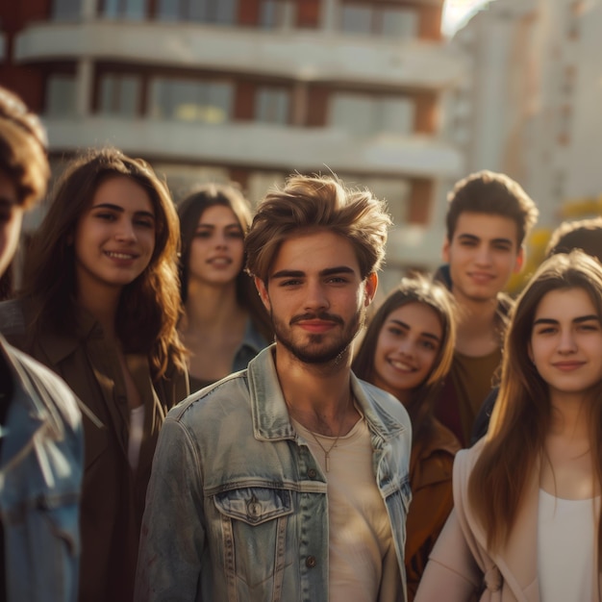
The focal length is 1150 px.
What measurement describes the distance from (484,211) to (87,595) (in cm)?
318

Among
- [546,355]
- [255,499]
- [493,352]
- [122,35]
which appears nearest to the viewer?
[255,499]

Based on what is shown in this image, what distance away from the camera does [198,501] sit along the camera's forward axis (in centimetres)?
376

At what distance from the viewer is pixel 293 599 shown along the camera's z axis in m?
3.73

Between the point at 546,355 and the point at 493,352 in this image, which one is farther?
the point at 493,352

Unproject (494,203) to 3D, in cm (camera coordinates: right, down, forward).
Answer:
(109, -55, 643)

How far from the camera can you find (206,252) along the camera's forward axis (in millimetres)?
6633

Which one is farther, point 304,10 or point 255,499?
point 304,10

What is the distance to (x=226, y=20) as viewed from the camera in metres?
37.2

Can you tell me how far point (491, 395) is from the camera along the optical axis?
209 inches

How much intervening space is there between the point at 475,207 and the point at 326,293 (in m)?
2.71

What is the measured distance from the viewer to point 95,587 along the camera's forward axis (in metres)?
4.49

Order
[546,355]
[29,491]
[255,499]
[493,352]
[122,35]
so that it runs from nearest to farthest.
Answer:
[29,491] → [255,499] → [546,355] → [493,352] → [122,35]

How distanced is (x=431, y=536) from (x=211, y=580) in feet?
5.94

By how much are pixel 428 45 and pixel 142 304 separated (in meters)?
33.0

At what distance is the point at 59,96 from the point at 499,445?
113 feet

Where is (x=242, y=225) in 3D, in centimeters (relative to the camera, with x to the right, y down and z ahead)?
(-34, -44, 675)

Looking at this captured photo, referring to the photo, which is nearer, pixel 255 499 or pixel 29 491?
pixel 29 491

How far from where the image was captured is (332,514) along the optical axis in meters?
3.86

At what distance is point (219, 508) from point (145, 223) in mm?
1868

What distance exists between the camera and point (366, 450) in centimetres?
407

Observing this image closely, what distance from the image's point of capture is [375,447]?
4.07 meters

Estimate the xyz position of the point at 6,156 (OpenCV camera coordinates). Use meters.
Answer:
(-0.71, -0.35, 2.75)
